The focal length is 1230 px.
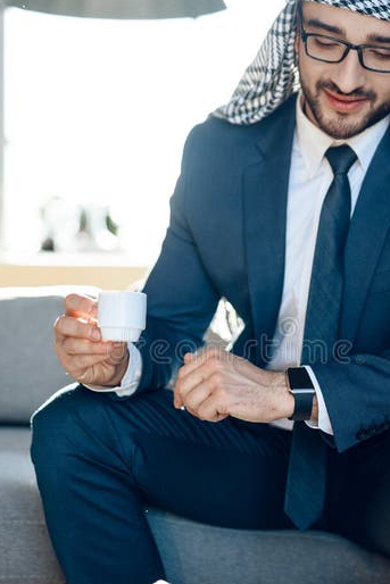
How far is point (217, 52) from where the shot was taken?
6.51 metres

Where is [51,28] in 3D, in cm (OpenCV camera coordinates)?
(-76, -141, 668)

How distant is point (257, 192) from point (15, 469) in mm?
548

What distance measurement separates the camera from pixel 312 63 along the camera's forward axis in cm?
178

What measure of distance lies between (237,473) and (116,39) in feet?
16.8

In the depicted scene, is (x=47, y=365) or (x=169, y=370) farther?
(x=47, y=365)

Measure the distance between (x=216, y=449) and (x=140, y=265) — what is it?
1532mm

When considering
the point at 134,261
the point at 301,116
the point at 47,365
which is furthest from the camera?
the point at 134,261

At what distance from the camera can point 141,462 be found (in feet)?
5.48

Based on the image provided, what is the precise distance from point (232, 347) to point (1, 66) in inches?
207

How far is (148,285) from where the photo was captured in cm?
192

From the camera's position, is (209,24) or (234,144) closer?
(234,144)

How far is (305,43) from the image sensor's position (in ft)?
5.88

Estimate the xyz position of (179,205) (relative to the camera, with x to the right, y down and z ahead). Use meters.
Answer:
(-0.02, -0.13, 1.92)

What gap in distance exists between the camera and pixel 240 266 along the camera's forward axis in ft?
6.02

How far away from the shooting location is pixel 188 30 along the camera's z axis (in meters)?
6.52

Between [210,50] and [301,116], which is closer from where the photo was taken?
[301,116]

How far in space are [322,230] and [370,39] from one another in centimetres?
28

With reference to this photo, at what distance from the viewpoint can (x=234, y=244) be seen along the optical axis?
1.83 m

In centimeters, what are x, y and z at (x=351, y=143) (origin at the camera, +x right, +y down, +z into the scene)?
(23, -22, 180)

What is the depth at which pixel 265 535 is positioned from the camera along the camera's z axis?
5.66 feet

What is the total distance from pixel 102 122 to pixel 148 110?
0.25 metres

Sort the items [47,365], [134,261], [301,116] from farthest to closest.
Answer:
[134,261], [47,365], [301,116]
